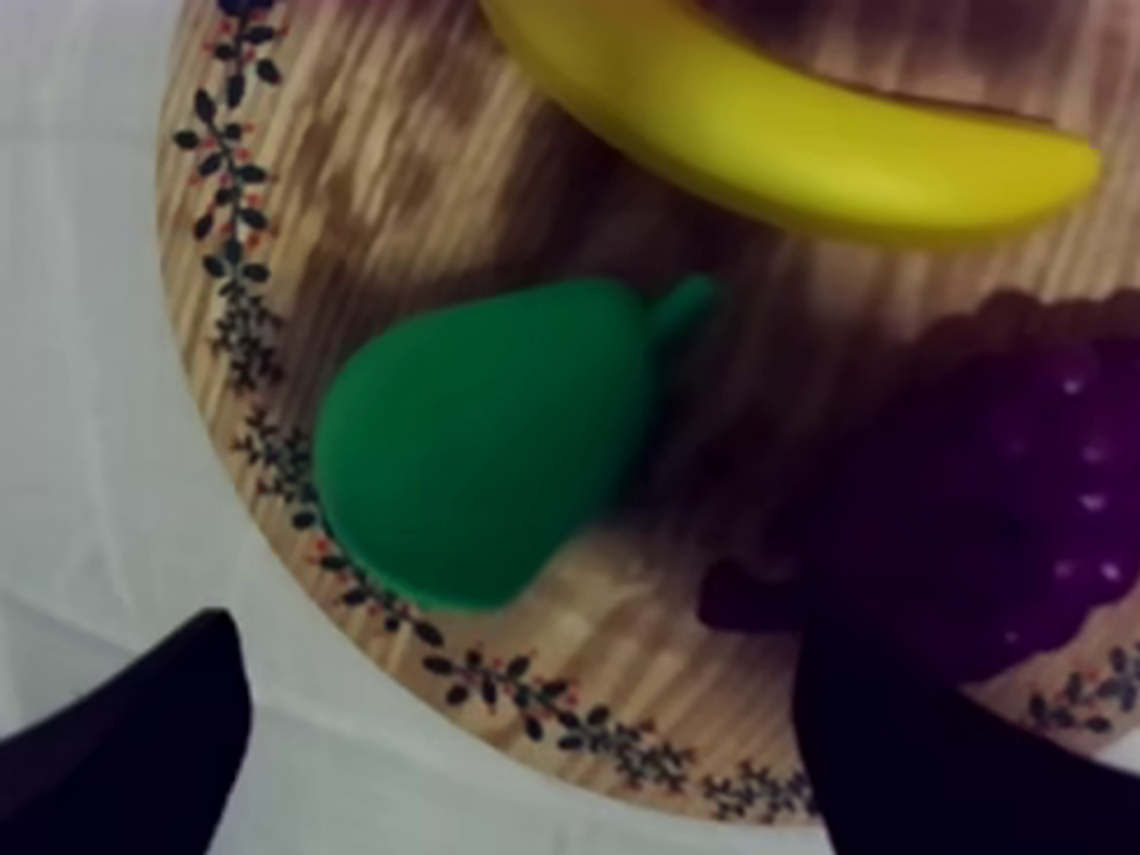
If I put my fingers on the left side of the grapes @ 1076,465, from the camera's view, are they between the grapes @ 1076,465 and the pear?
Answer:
Yes
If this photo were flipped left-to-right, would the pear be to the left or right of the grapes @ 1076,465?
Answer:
Right
